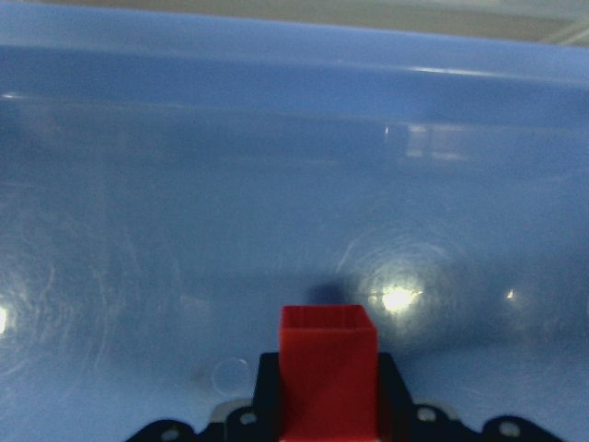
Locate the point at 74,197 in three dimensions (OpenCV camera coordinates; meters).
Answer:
(-0.088, -0.009, 0.167)

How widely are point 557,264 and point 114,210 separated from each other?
0.189 meters

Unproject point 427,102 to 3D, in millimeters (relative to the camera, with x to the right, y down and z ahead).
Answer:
(50, -46, 166)

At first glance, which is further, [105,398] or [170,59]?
[105,398]

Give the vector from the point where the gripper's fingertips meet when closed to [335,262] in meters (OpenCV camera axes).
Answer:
(0.004, -0.041, 0.017)

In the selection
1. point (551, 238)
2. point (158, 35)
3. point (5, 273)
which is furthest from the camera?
point (551, 238)

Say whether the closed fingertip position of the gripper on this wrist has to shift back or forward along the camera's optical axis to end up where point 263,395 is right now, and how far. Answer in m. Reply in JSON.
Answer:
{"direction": "back", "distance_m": 0.034}

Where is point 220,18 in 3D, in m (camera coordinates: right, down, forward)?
(-0.025, -0.065, 0.136)

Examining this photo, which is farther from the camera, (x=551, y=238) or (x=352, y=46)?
(x=551, y=238)

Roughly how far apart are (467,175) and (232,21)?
0.113 m

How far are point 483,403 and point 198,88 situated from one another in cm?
17.8

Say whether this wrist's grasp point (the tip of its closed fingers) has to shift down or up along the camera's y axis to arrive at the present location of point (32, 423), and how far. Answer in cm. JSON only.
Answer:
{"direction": "down", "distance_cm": 2.2}

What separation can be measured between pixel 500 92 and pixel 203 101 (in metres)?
0.112

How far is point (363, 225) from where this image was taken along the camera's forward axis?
178 millimetres

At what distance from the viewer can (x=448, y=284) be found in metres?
0.183

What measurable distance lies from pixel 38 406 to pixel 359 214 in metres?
0.150

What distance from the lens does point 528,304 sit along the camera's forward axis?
0.186 meters

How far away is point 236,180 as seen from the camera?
17.2 cm

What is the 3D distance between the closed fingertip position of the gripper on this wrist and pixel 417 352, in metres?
0.045

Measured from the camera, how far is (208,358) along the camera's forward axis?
0.174 metres

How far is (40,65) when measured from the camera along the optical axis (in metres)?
0.145

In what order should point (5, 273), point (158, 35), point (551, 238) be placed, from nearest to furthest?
1. point (158, 35)
2. point (5, 273)
3. point (551, 238)

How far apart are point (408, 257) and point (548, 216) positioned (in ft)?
0.214

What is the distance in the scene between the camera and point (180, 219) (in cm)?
17.1

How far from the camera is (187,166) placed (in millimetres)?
170

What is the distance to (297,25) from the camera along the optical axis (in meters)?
0.139

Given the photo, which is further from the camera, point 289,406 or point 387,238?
point 387,238
